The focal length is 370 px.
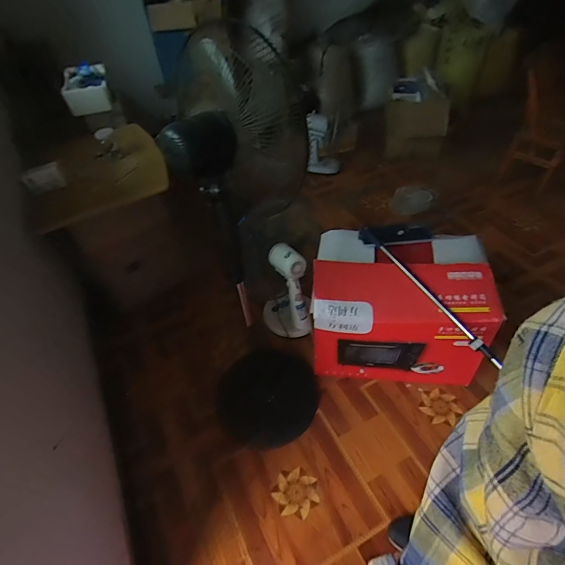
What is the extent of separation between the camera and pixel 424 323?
1198mm

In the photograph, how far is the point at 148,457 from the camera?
4.305ft

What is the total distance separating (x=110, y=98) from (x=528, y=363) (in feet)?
7.59

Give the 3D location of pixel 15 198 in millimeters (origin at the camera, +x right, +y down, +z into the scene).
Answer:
(-978, -306, 1412)

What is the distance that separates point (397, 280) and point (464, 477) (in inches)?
38.62

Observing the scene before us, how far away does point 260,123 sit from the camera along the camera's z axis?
0.76m

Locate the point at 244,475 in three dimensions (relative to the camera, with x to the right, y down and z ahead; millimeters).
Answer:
(-128, 650, 1246)

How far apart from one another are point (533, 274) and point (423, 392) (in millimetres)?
1067

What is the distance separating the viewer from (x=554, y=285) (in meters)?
1.76

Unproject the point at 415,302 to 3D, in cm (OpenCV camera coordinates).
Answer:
(43.1, 6.6, 119.6)

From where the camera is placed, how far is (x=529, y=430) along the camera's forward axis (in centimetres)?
19.9

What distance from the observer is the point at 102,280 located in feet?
5.62

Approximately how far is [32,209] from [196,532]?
51.20 inches

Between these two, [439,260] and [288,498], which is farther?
[439,260]

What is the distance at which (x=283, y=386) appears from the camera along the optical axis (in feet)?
4.69

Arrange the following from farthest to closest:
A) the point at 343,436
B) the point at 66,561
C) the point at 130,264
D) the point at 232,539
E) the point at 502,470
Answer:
the point at 130,264
the point at 343,436
the point at 232,539
the point at 66,561
the point at 502,470

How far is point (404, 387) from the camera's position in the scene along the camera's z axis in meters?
1.44

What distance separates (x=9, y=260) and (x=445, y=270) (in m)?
1.42

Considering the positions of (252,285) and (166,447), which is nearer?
(166,447)

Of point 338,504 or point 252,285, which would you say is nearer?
point 338,504

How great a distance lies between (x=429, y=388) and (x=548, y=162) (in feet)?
5.84

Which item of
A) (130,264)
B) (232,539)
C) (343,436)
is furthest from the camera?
(130,264)

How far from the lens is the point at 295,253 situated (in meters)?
1.44
